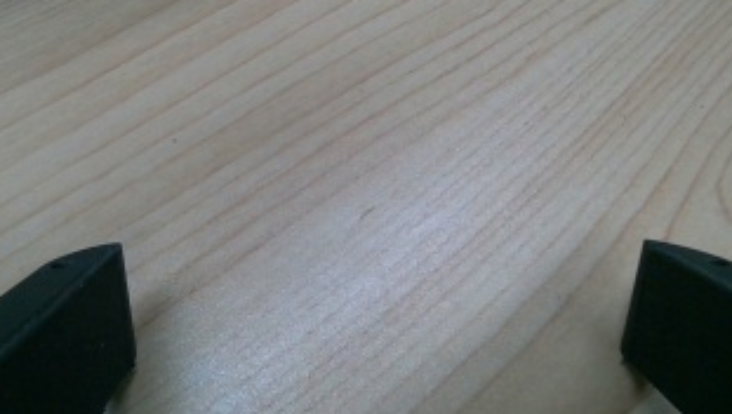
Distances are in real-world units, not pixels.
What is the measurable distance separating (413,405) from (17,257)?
8.0 centimetres

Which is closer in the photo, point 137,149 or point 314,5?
point 137,149

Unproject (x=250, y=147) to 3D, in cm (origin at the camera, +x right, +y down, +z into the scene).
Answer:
(-2.5, -1.3, 11.0)

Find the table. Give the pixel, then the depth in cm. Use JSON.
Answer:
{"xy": [318, 99], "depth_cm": 11.8}

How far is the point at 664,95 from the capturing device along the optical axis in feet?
0.411

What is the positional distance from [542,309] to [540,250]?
0.48 inches

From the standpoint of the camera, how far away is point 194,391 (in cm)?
8.5

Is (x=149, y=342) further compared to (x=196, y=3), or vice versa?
(x=196, y=3)

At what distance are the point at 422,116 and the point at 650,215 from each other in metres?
0.051

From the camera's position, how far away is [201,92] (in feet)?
0.383

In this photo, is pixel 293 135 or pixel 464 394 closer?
pixel 464 394

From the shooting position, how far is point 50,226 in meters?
0.098

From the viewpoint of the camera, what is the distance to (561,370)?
9.2 centimetres

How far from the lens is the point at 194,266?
96 millimetres

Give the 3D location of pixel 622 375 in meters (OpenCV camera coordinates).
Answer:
(0.045, 0.030, 0.092)

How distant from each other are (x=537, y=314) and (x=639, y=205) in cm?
3.4

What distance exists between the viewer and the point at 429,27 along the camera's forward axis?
0.132 m

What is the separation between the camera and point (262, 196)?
0.105 metres
